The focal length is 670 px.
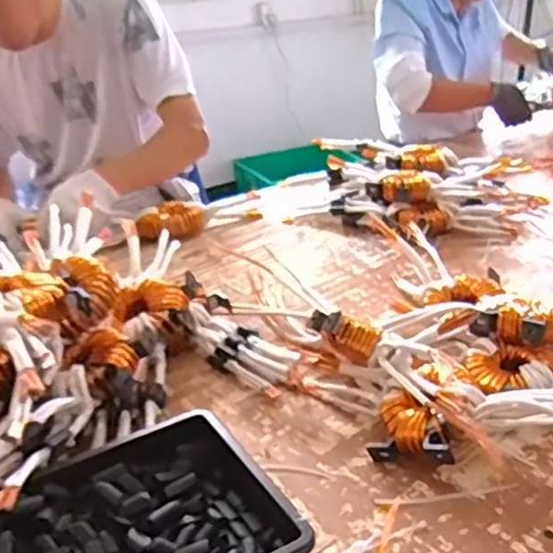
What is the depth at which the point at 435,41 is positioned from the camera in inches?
70.37

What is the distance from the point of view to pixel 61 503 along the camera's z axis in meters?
0.69

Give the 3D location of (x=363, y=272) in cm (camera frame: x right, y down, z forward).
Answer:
(15.7, -0.4, 116.3)

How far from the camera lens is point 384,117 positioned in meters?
1.98

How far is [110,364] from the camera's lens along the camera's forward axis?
2.697 feet

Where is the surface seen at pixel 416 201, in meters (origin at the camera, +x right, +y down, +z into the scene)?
(0.266, -0.137, 1.253)

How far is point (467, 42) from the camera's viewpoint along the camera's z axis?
6.107ft

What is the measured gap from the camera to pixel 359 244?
49.67 inches

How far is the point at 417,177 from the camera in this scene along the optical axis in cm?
127.2

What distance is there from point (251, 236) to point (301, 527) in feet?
2.72

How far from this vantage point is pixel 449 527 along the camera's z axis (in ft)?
2.03

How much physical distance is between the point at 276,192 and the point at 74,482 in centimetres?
85.4

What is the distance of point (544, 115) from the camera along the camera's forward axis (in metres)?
1.88

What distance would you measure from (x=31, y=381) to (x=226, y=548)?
0.787 feet

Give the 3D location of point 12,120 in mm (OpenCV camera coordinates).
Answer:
(-490, -289, 1549)

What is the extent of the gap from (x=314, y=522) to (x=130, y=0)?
108.7cm

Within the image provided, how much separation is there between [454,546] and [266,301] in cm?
56.6
